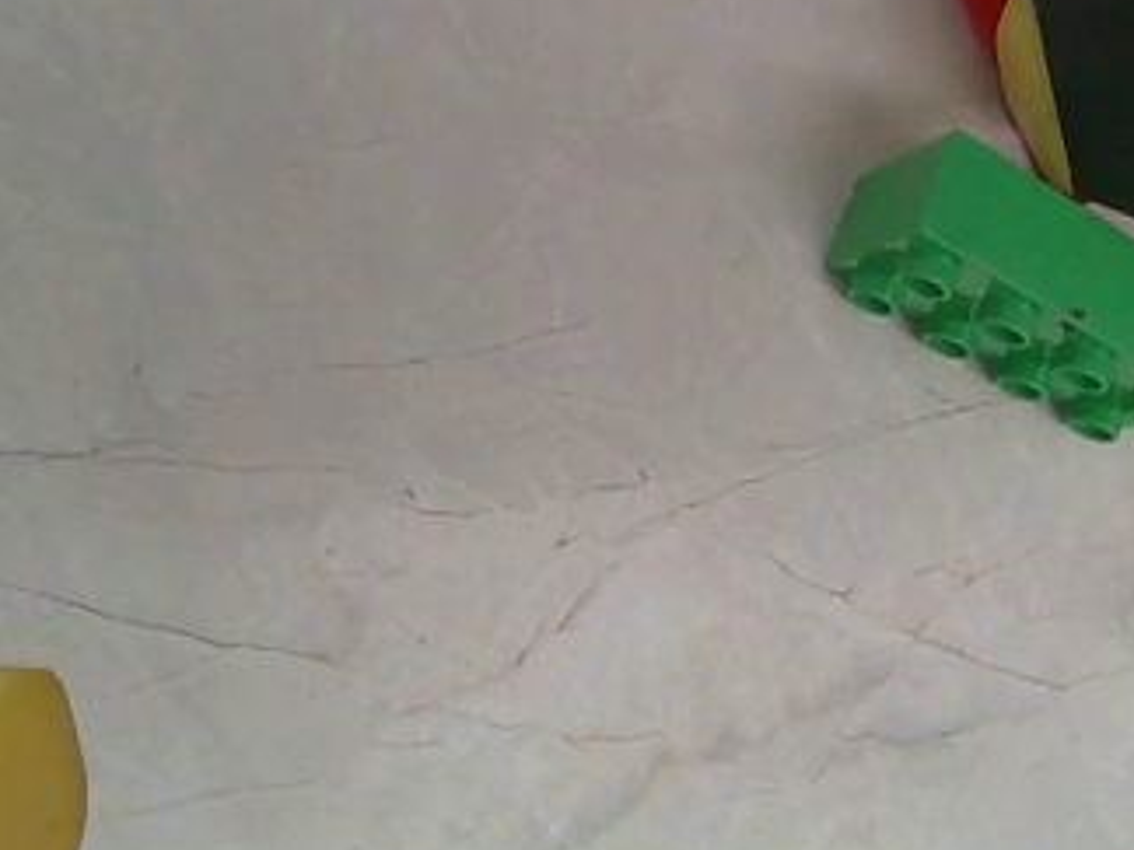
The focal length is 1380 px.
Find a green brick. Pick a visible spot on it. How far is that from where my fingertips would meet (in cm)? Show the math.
Where the fingertips would meet: at (653, 748), depth ≈ 9.3 cm
Green brick: at (1041, 288), depth ≈ 21.5 cm
Forward = object depth - fingertip depth = 21.5 - 9.3 = 12.2 cm
Right of the fingertips ≈ 6.2 cm
Down from the fingertips ≈ -2.6 cm
Total distance = sqrt(forward^2 + right^2 + down^2) = sqrt(12.2^2 + 6.2^2 + (-2.6)^2) = 13.9 cm
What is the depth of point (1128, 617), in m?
0.24
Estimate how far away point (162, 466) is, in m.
0.19
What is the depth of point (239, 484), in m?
0.20
